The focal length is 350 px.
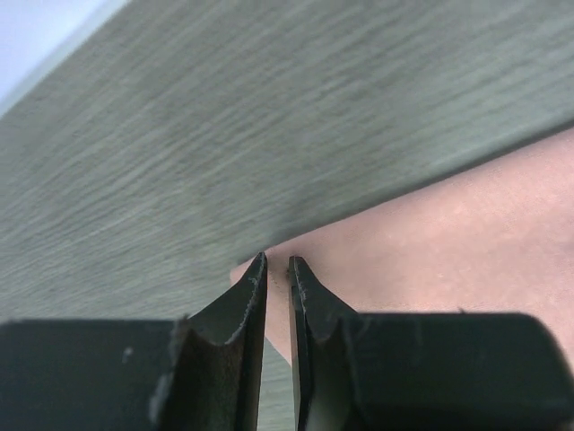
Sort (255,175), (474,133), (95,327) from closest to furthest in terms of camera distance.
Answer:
1. (95,327)
2. (474,133)
3. (255,175)

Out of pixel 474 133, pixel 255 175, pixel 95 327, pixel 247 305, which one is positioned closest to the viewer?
pixel 95 327

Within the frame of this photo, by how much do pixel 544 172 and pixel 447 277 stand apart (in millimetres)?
48

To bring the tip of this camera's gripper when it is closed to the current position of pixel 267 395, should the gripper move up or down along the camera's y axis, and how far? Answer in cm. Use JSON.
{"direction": "down", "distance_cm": 7.5}

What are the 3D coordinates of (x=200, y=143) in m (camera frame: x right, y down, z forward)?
(-0.039, -0.033, 0.155)

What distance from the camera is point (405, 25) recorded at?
0.377 feet

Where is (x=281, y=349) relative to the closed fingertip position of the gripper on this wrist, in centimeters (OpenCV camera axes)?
(0.0, 4.6, 2.1)

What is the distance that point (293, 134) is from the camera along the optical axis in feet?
0.46

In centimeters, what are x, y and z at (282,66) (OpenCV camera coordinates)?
(-0.2, -5.7, 13.3)

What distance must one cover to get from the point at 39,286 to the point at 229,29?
0.21m

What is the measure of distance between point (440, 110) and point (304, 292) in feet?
0.25

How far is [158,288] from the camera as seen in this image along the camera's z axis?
0.19 metres

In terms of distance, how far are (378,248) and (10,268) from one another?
0.801 feet

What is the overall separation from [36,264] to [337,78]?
219 mm

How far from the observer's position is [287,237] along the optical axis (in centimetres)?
15.3

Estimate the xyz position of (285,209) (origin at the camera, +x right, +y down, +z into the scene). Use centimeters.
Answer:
(-0.1, -0.3, 15.0)

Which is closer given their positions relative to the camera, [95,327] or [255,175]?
[95,327]

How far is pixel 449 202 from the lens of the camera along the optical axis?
4.93 inches

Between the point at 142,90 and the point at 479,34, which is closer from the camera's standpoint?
the point at 479,34

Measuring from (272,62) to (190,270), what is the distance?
0.11 meters

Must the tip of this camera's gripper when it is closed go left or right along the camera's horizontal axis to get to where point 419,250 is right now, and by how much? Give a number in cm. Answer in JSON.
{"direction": "right", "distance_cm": 5.3}

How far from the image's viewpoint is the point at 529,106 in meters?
0.11

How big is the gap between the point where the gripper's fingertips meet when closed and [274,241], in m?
0.01

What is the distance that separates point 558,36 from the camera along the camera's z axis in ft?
0.34

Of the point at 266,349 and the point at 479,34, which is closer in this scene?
the point at 479,34

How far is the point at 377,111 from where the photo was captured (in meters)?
0.13

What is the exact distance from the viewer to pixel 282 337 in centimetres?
16.8
